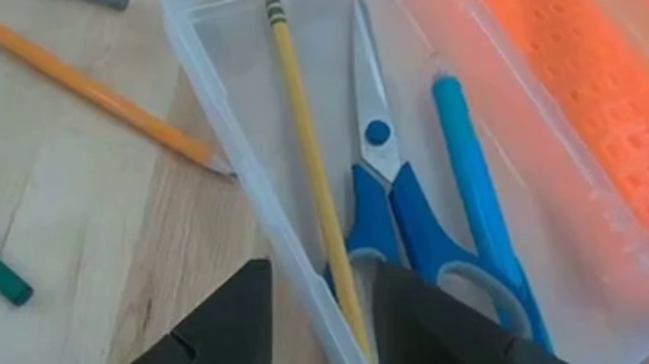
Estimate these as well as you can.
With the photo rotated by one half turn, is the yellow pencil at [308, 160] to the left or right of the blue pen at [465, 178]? Right.
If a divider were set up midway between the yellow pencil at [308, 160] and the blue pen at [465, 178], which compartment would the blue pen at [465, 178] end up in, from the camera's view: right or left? Right.
